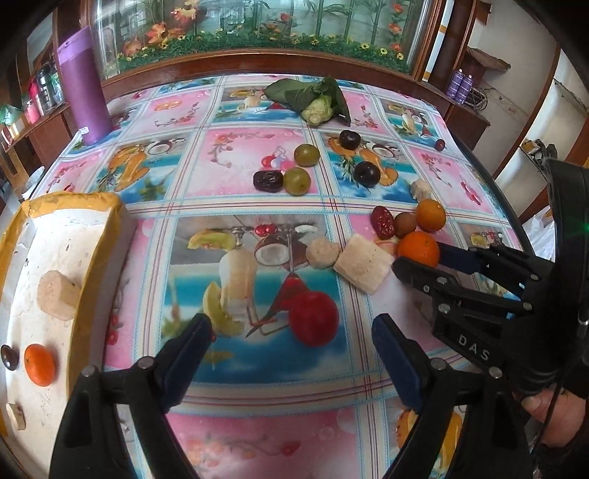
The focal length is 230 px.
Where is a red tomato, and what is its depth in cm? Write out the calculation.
Position in the image: (313, 318)
Opposite edges: (288, 320), (339, 315)
Span in pixels = sqrt((339 - 288)**2 + (320 - 315)**2) = 51 px
Actual span ~ 2.9 cm
Distance = focal length * actual span / span in pixels = 230 * 2.9 / 51 = 13.1 cm
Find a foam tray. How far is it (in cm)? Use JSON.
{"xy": [110, 235], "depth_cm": 12.0}
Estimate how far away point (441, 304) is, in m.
0.098
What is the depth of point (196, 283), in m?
0.146
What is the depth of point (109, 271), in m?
0.120
